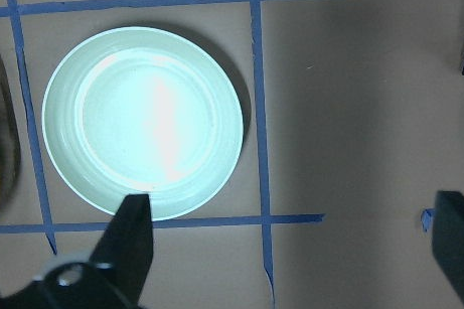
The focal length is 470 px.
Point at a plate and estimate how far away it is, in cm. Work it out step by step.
Location: (141, 110)
Edges: (42, 123), (242, 123)
Span in the image = 242 - 42 = 200 px
Real span ~ 19.7 cm
Distance = focal length * real span / span in the image = 470 * 19.7 / 200 = 46.3 cm
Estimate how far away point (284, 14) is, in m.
0.454
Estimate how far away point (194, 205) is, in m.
0.481
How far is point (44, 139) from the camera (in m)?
0.464
